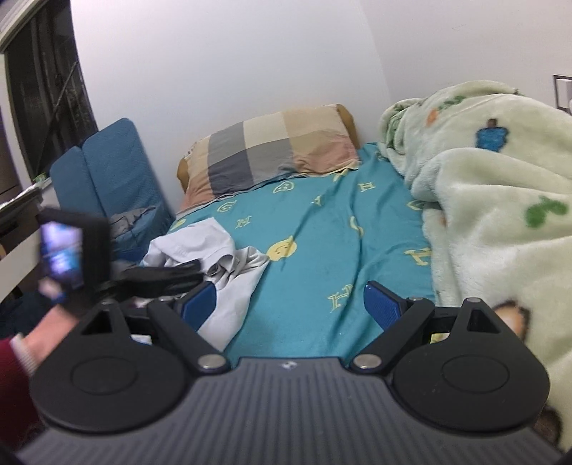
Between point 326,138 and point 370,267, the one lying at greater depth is point 326,138.
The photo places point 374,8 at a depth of 88 cm.
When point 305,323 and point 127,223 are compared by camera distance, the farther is point 127,223.
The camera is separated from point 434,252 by 28 cm.
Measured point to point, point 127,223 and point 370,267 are 100 cm apart.
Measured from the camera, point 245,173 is 97 cm away.
